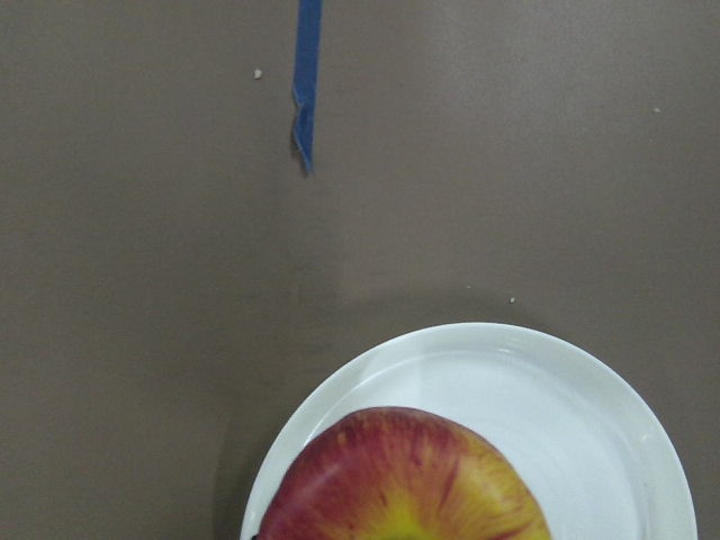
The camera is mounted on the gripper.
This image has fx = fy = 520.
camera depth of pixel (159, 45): 0.214 metres
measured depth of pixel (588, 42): 0.236 metres
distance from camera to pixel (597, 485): 0.217 metres
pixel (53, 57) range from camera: 0.210 metres
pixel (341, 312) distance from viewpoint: 0.218 metres
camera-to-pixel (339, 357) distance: 0.217 metres
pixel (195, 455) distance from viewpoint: 0.209 metres
